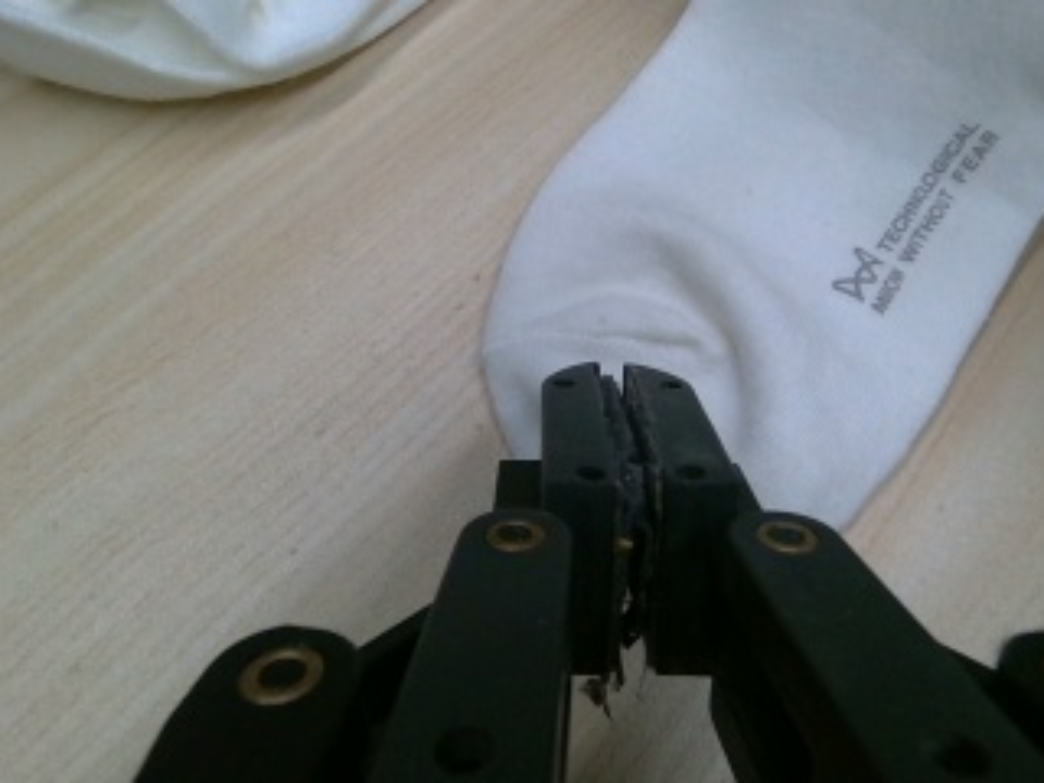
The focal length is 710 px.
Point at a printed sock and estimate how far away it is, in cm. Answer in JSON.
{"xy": [820, 213], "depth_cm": 13.7}
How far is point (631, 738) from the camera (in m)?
0.10
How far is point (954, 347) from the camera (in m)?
0.13
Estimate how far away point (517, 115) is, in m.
0.14
